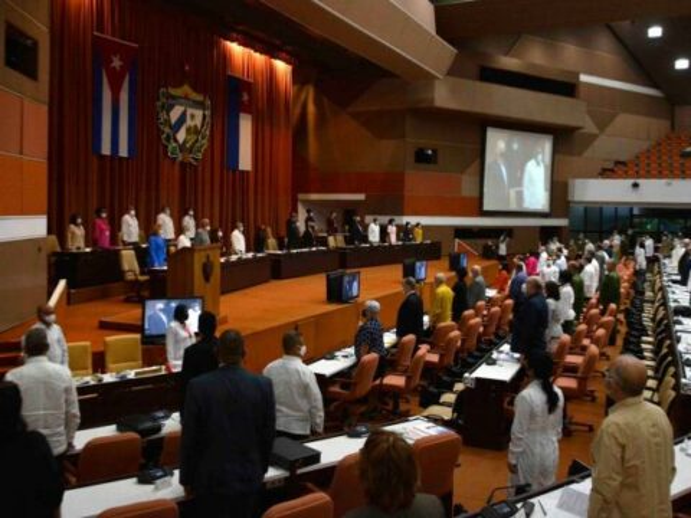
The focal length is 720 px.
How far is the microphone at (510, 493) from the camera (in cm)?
439.1
